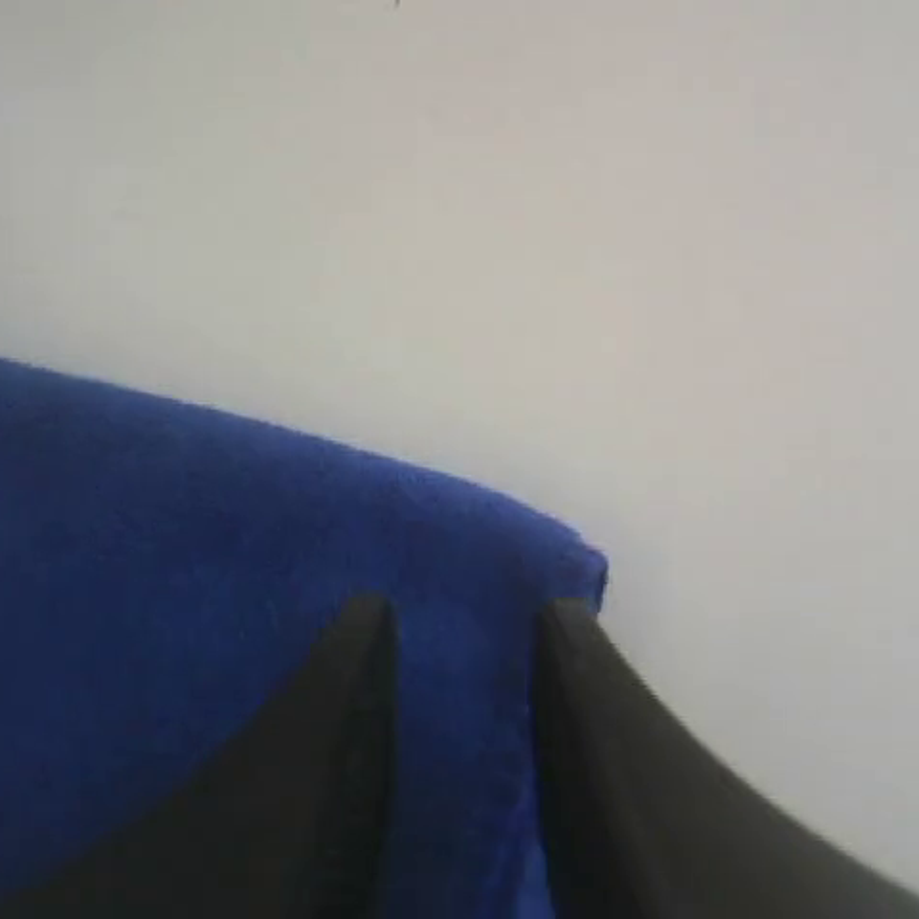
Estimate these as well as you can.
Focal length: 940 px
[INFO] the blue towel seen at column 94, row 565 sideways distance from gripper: left by 0.063 m
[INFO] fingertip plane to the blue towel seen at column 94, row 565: 0.047 m
